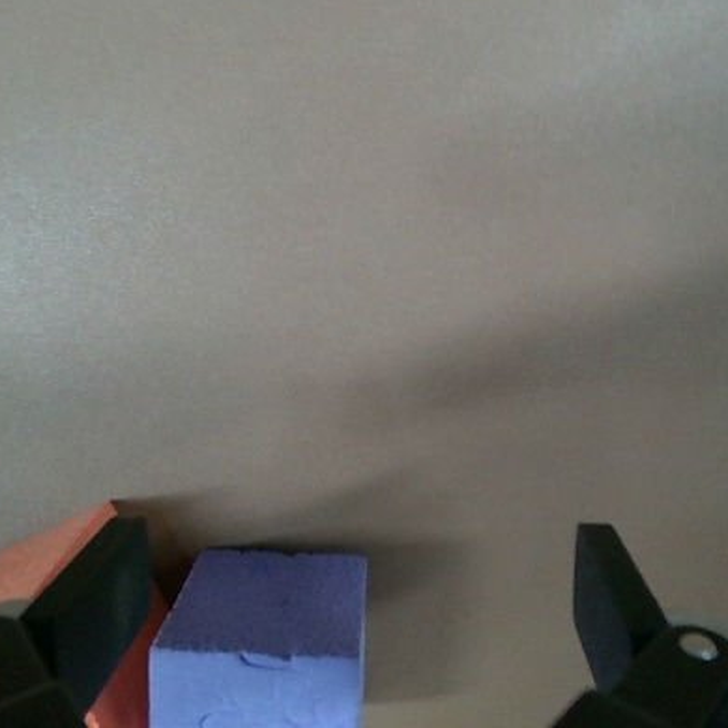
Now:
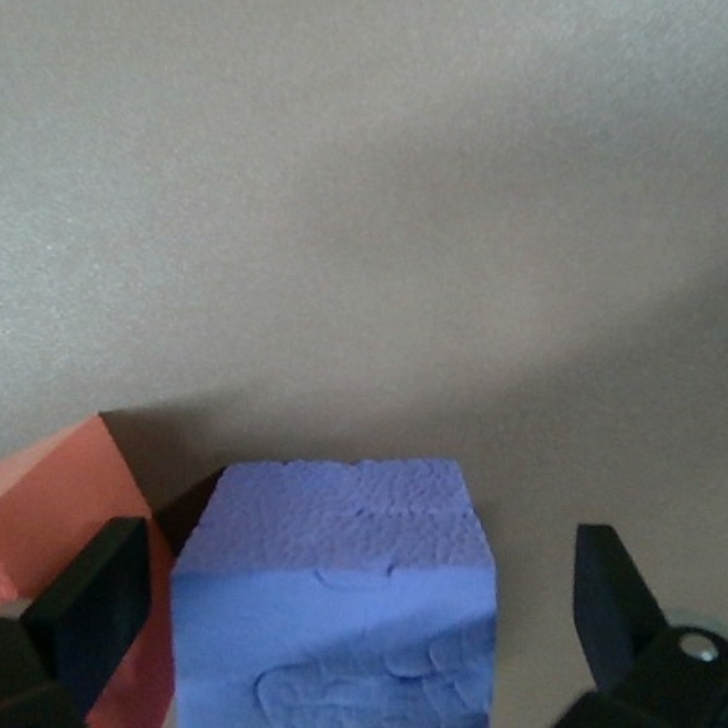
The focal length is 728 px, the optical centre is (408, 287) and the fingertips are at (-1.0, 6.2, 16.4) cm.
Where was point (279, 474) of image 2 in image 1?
[236, 562]
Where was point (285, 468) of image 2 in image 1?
[241, 557]
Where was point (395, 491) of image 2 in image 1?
[313, 585]
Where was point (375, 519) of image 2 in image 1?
[292, 610]
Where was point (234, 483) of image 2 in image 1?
[203, 568]
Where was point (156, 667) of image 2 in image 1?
[135, 719]
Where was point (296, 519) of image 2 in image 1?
[239, 605]
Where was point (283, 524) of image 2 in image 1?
[229, 609]
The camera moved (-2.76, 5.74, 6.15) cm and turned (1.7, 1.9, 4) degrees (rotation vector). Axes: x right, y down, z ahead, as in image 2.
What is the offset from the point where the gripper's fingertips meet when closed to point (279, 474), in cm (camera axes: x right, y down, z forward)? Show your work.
In image 1: (236, 562)
Lens distortion: small
Corrected for the turn = (236, 562) rotated by (-1.7, -1.9, -4) degrees = (229, 602)
Disparity in y = 602 - 474 = 128 px
Pixels from centre = 602 - 287 = 315 px
Depth = (focal length * move down - pixels from centre * move ahead) / disparity = (728 * 5.74 - 315 * 6.15) / 128 = (4178.72 - 1937.25) / 128 = 2241.47 / 128 = 17.5 cm
Right of the camera = (x - centre x) * depth / focal length = (279 - 408) * 17.5 / 728 = -3.1 cm
Down from the camera = (y - centre y) * depth / focal length = (474 - 287) * 17.5 / 728 = 4.5 cm
From the fingertips = (right, down, depth) - fingertips = (-3.1, 4.5, 17.5) - (-1.0, 6.2, 16.4) = (-2.1, -1.7, 1.1) cm
Is that point where the fingertips would close? maybe
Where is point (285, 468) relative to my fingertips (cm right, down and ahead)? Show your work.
In image 1: (241, 557)
Lens distortion: small
Corrected for the turn = (241, 557) rotated by (-1.7, -1.9, -4) degrees = (234, 596)
Disparity in y = 596 - 468 = 128 px
Pixels from centre = 596 - 287 = 309 px
Depth = (focal length * move down - pixels from centre * move ahead) / disparity = (728 * 5.74 - 309 * 6.15) / 128 = (4178.72 - 1900.35) / 128 = 2278.37 / 128 = 17.8 cm
Right of the camera = (x - centre x) * depth / focal length = (285 - 408) * 17.8 / 728 = -3.0 cm
Down from the camera = (y - centre y) * depth / focal length = (468 - 287) * 17.8 / 728 = 4.4 cm
From the fingertips = (right, down, depth) - fingertips = (-3.0, 4.4, 17.8) - (-1.0, 6.2, 16.4) = (-2.0, -1.8, 1.4) cm
Is that point where the fingertips would close? no
